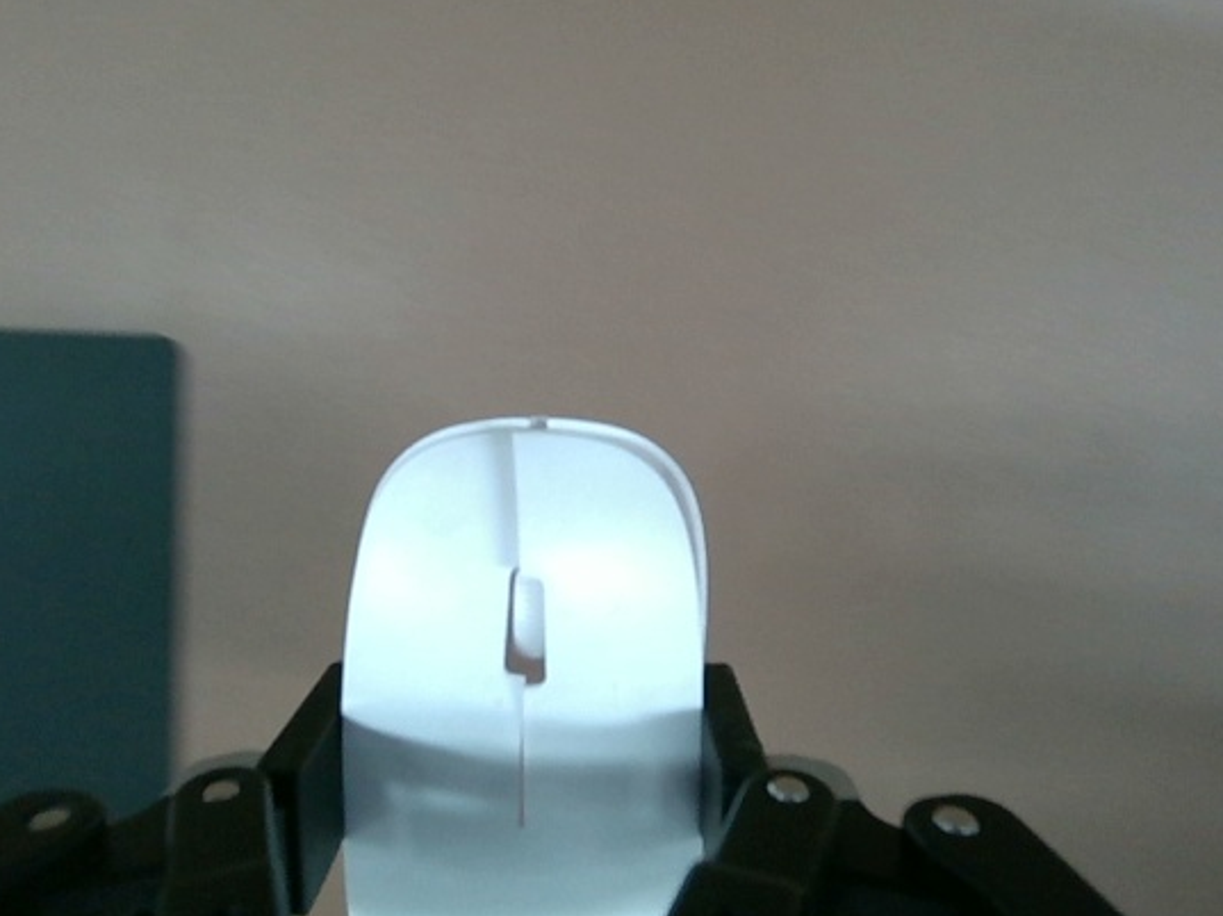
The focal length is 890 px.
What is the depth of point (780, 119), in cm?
33.8
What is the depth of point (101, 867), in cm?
10.5
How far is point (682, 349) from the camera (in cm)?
34.5
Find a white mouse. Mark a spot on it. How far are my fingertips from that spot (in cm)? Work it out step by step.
Where the fingertips would meet: pixel (527, 735), depth ≈ 16.4 cm
White mouse: pixel (524, 575), depth ≈ 13.9 cm
Ahead = object depth - fingertip depth = 13.9 - 16.4 = -2.5 cm
Right of the fingertips ≈ 0.1 cm
Down from the fingertips ≈ -3.5 cm
Total distance = √(ahead² + right² + down²) = √((-2.5)² + 0.1² + (-3.5)²) = 4.3 cm
